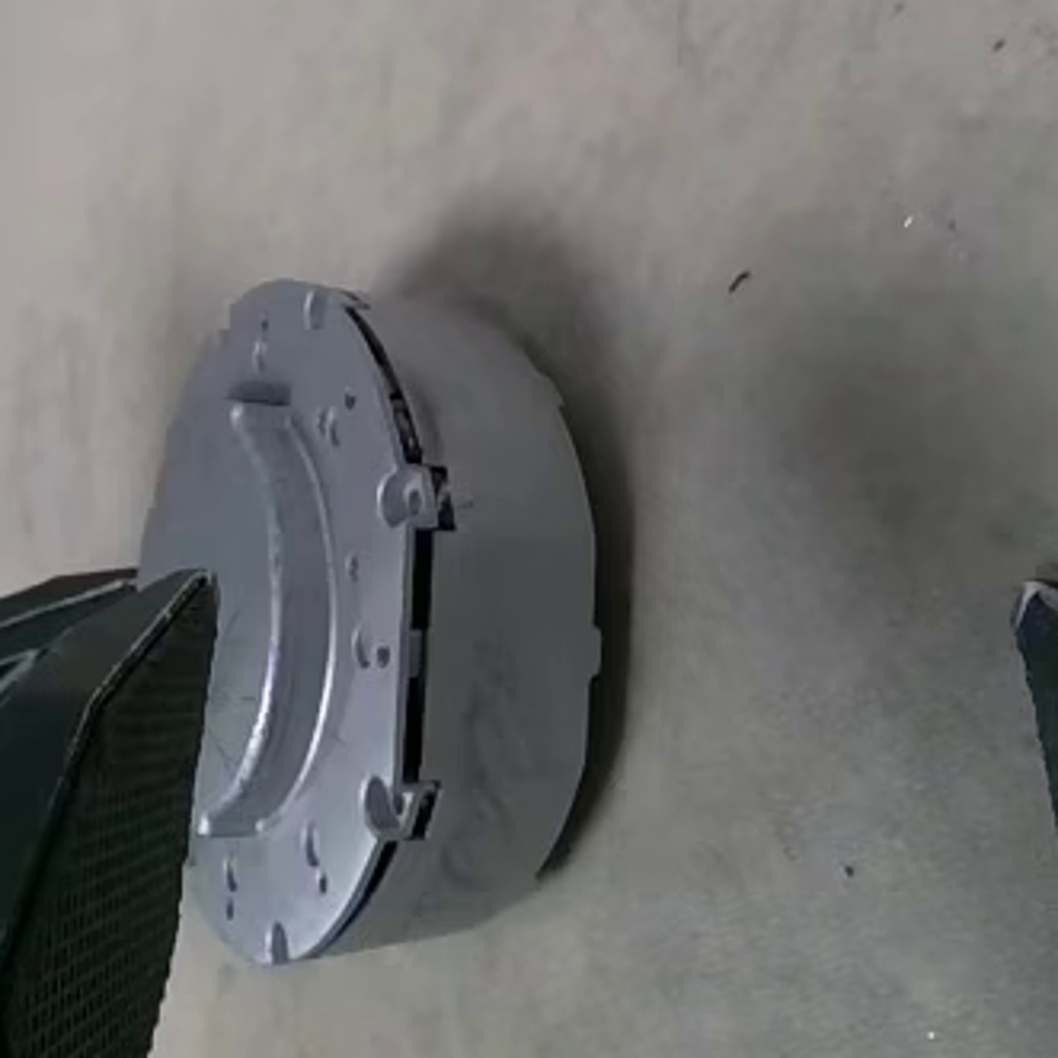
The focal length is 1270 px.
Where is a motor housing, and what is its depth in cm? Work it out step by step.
Pixel: (487, 592)
Edges: (327, 290), (426, 938)
Size in pixels = √((426 - 327)² + (938 - 290)²) = 656 px
True size ≈ 7.4 cm
Depth = focal length × true size / size in pixels = 1270 × 7.4 / 656 = 14.3 cm
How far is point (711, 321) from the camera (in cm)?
13.4
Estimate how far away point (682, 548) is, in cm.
13.4
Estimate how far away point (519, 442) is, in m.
0.140
